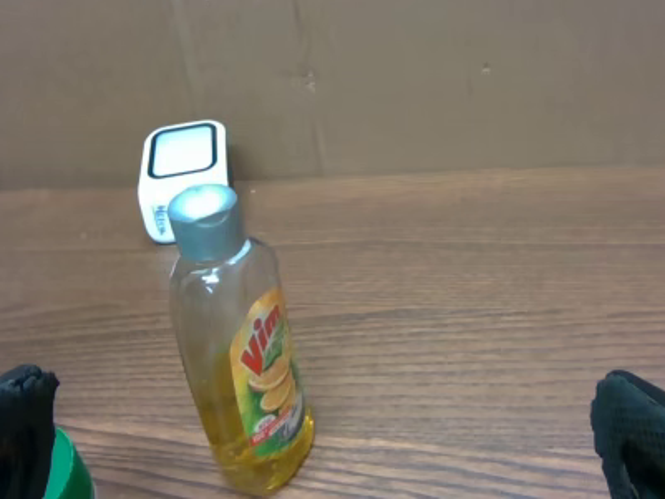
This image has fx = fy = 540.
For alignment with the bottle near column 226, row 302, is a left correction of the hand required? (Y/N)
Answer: Y
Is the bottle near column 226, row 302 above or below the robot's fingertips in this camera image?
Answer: above
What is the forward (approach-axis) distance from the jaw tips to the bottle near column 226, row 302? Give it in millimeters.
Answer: ~127 mm
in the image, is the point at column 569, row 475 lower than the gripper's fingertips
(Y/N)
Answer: Y
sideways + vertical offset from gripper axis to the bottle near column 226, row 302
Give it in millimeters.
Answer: left 50 mm, then down 71 mm
